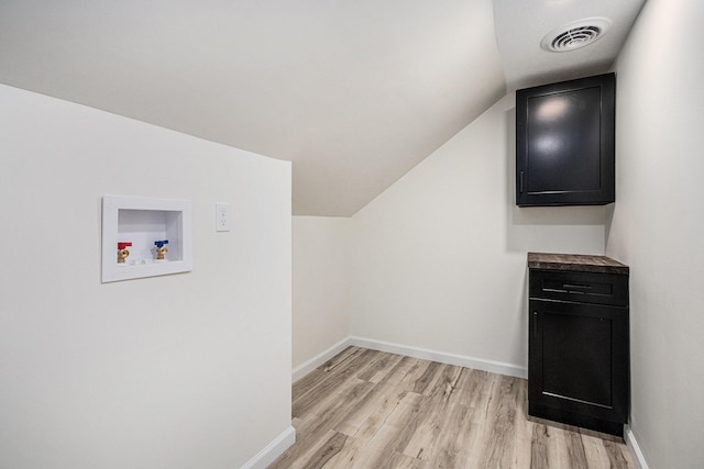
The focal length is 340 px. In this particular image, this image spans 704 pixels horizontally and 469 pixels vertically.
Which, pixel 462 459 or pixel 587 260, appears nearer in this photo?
pixel 462 459

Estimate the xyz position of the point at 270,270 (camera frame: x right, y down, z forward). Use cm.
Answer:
(-41, 18, 172)

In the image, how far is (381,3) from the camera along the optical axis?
1252mm

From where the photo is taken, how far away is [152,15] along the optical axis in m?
0.89

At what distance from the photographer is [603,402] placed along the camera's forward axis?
1.88m

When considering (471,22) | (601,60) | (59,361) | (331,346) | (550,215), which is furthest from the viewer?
(331,346)

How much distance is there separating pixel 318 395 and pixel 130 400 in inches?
57.8

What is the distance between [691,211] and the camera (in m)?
1.16

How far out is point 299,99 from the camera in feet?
4.91

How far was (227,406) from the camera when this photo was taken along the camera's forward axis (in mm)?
1480

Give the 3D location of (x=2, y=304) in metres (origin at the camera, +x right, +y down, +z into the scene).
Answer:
(-0.86, 0.17, 0.85)

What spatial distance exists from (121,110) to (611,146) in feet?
8.11

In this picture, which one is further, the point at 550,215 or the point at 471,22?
the point at 550,215

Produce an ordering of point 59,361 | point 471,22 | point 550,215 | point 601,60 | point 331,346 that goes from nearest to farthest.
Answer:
point 59,361, point 471,22, point 601,60, point 550,215, point 331,346

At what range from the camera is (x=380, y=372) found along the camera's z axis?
276 cm

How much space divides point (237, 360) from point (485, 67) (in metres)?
2.14

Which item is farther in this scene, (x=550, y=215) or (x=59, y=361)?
(x=550, y=215)

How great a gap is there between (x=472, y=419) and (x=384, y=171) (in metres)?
1.83

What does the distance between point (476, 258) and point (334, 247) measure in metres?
1.22

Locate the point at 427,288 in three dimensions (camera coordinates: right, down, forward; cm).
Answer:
(66, 47, 303)

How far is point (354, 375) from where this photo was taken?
8.91 ft

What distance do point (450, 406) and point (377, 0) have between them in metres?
2.28

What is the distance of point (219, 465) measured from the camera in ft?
4.74
